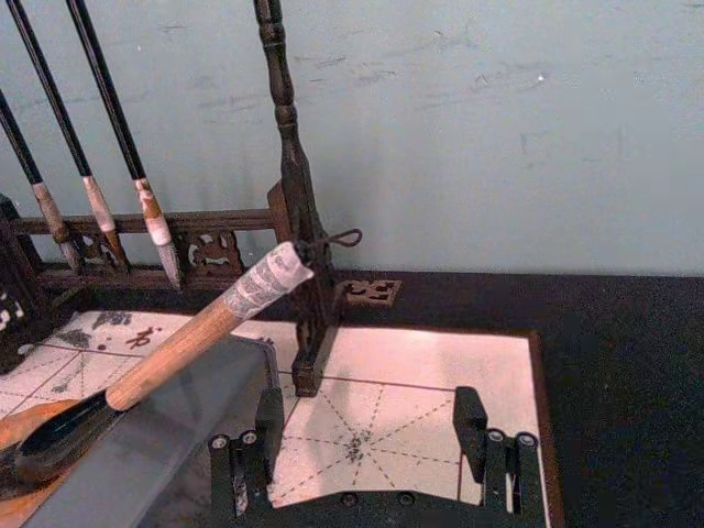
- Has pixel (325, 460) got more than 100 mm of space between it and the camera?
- Yep
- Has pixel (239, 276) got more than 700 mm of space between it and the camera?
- Nope
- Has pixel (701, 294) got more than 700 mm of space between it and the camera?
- Nope
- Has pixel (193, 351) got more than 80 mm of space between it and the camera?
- Yep
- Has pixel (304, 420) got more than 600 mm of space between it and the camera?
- Nope
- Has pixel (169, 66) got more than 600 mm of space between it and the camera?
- Nope
